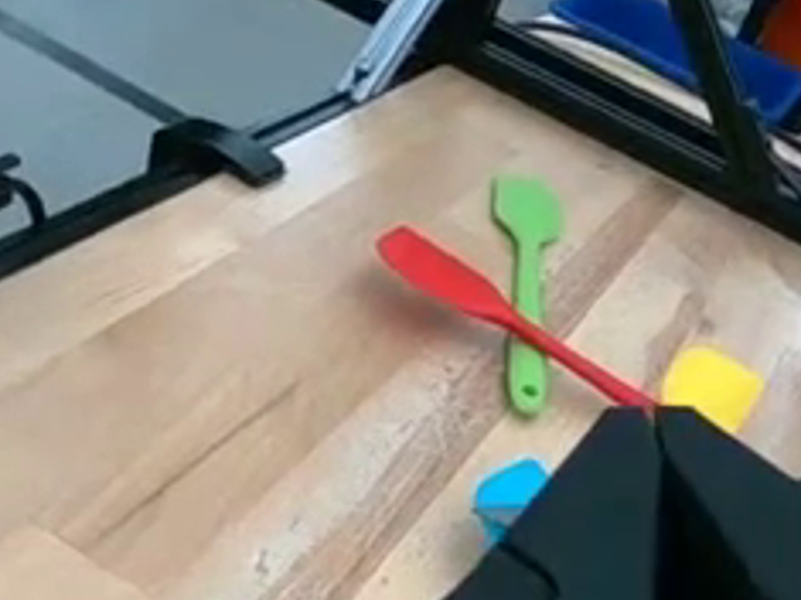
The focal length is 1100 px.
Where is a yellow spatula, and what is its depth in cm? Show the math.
Location: (710, 380)
Endpoints: (673, 367), (752, 406)
Apparent size = sqrt((752 - 673)^2 + (406 - 367)^2) = 88 px
Actual size: about 3.9 cm
Depth = focal length * actual size / apparent size = 1100 * 3.9 / 88 = 48.8 cm
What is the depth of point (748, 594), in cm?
7.0
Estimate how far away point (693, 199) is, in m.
0.696
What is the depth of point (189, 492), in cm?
36.3
